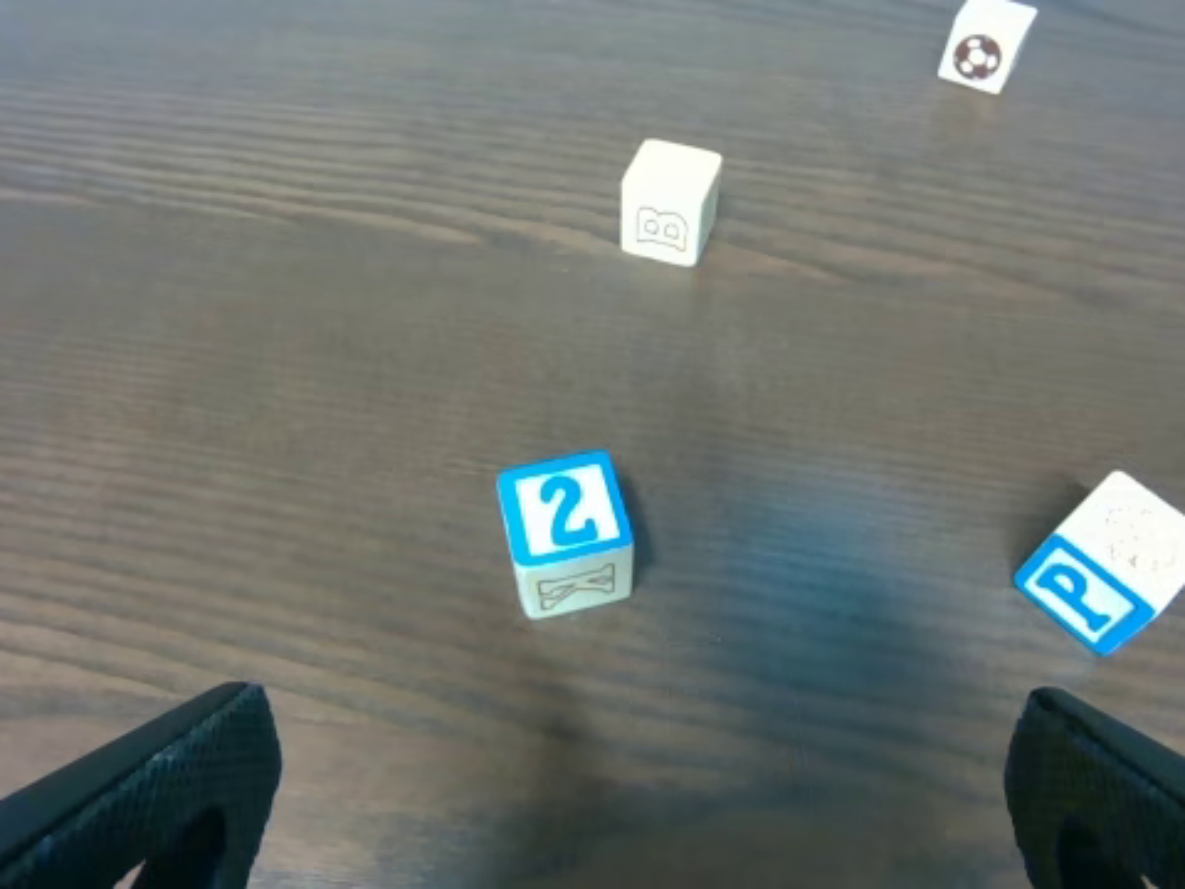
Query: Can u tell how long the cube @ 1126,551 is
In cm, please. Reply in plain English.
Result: The span of the cube @ 1126,551 along its longest direction is 4.1 cm.
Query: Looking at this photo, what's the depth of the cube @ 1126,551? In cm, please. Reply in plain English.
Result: The cube @ 1126,551 appears at a camera distance of 20.0 cm.
